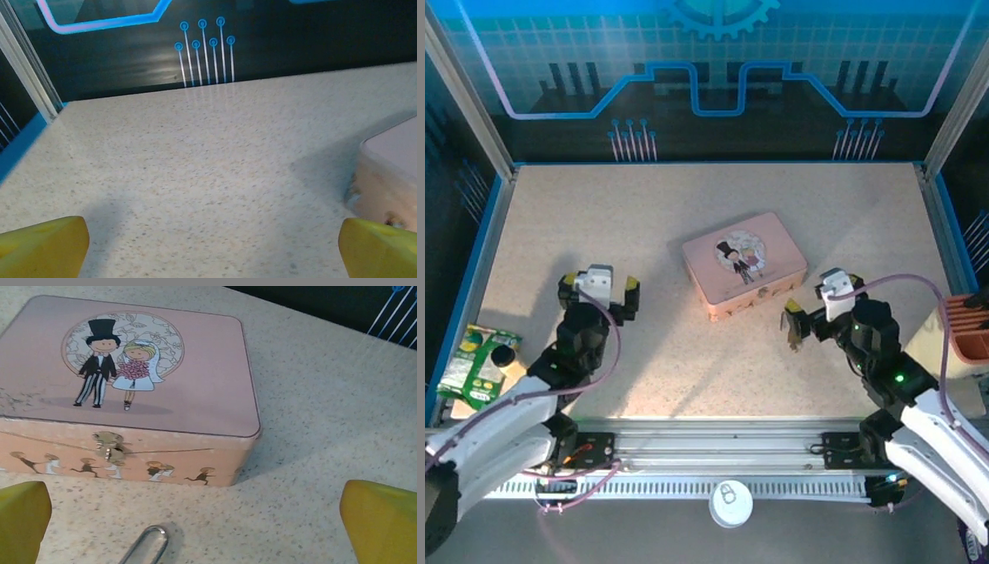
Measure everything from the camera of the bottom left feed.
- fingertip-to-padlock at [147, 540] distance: 18.1cm.
